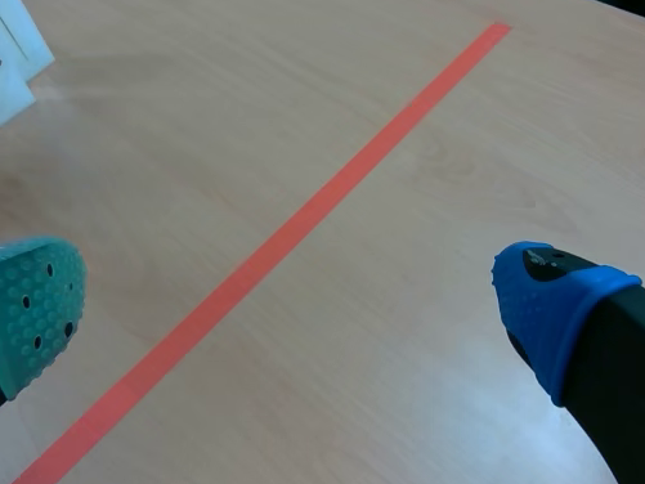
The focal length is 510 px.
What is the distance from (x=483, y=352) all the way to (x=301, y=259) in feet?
0.46

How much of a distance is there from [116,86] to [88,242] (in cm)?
17.8

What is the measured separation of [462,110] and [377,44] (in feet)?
0.39

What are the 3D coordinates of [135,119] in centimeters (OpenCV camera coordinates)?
(-16.7, -11.0, 45.7)

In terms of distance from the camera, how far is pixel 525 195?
396mm

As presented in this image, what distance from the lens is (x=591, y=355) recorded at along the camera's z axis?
85 millimetres

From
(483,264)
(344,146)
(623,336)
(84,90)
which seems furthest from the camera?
(84,90)

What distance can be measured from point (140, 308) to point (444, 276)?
0.21 m

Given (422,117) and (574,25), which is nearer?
(422,117)

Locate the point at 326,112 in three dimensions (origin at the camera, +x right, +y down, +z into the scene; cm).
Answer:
(0.4, -11.6, 45.3)

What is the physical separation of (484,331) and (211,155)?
0.26m

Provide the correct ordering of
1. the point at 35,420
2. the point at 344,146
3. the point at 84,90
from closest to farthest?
the point at 35,420
the point at 344,146
the point at 84,90

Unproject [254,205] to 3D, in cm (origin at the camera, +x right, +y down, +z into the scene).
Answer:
(-5.3, -2.9, 39.9)

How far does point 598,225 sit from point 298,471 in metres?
0.28

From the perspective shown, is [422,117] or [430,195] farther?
[422,117]

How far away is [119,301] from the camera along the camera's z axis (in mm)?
356

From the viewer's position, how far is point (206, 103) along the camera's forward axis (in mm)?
465

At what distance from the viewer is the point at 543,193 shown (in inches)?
15.56

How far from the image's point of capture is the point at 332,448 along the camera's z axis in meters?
0.30

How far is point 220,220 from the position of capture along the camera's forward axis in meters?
0.39

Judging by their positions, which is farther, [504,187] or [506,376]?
[504,187]

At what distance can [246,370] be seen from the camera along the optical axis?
0.33 metres

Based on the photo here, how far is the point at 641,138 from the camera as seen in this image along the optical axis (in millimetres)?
425
